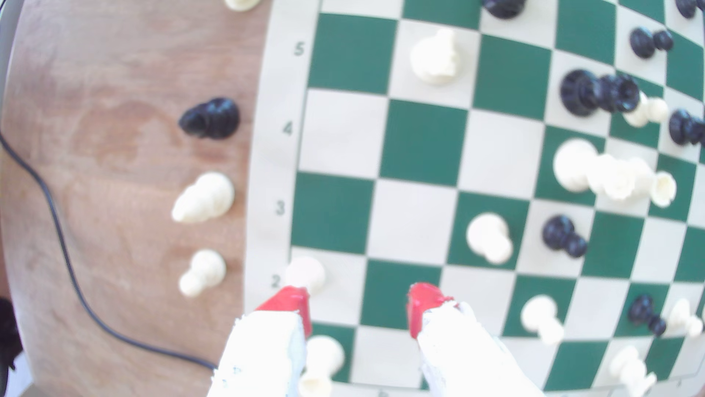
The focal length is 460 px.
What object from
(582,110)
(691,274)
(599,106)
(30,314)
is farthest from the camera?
(30,314)

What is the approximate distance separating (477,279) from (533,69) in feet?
0.349

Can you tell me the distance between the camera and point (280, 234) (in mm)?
216

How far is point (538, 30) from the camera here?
19.0cm

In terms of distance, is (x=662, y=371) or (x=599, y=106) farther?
(x=662, y=371)

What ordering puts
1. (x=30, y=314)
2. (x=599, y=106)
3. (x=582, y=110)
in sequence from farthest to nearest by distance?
(x=30, y=314)
(x=582, y=110)
(x=599, y=106)

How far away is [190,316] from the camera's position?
0.749 ft

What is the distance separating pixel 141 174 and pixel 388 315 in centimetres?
14.9

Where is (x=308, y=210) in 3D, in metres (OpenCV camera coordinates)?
(-0.029, 0.001, 0.213)

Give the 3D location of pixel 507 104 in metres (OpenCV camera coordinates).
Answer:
(0.064, -0.048, 0.199)

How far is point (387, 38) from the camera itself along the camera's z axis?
19.4cm

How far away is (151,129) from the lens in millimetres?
208

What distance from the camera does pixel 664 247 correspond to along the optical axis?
209mm

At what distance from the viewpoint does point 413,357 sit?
227mm

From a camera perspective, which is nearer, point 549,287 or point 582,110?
point 582,110

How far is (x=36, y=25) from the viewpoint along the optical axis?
0.632ft

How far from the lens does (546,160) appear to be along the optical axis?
20.3 cm

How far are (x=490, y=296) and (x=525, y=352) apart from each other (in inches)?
1.70

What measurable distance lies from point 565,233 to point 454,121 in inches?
2.98

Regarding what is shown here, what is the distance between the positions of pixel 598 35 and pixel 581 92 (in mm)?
41

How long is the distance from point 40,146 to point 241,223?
157 millimetres

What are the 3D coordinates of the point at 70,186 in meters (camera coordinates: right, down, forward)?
(-0.182, -0.013, 0.216)
